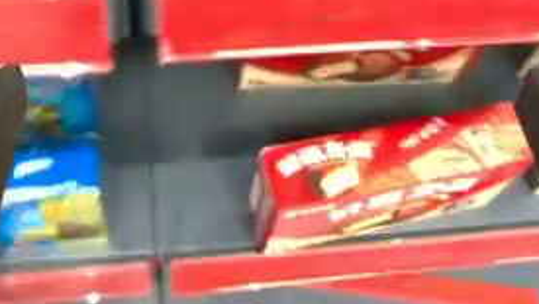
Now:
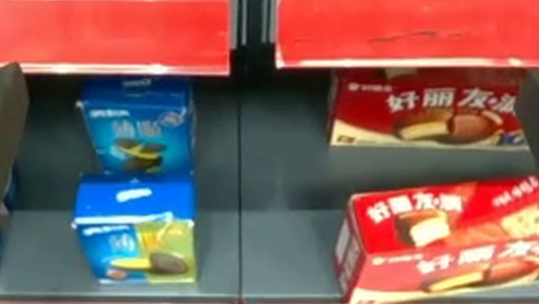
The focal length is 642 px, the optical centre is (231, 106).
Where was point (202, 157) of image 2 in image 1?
[108, 111]
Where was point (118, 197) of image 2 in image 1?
[18, 168]
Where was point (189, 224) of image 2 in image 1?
[94, 192]
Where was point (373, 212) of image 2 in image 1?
[283, 165]
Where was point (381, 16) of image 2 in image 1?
[276, 1]
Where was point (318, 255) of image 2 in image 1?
[232, 203]
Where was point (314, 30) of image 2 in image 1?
[203, 21]
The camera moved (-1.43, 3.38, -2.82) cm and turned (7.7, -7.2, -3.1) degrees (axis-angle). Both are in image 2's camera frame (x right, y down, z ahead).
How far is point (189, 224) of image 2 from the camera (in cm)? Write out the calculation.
Match in image 1: (94, 192)
Lens distortion: small
With the camera's turn undone = (94, 192) rotated by (-7.7, 7.2, 3.1) degrees = (167, 274)
Shift in y = 274 - 224 = 50 px
Pixels from centre = 274 - 106 = 168 px
Depth = (focal length × move down - pixels from centre × move ahead) / shift = (642 × 3.38 - 168 × (-2.82)) / 50 = (2169.96 - (-473.76)) / 50 = 2643.72 / 50 = 52.9 cm
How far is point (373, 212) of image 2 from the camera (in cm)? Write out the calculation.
Match in image 1: (283, 165)
Lens distortion: small
With the camera's turn undone = (283, 165) rotated by (-7.7, 7.2, 3.1) degrees = (362, 261)
Shift in y = 261 - 212 = 49 px
Pixels from centre = 261 - 106 = 155 px
Depth = (focal length × move down - pixels from centre × move ahead) / shift = (642 × 3.38 - 155 × (-2.82)) / 49 = (2169.96 - (-437.1)) / 49 = 2607.06 / 49 = 53.2 cm
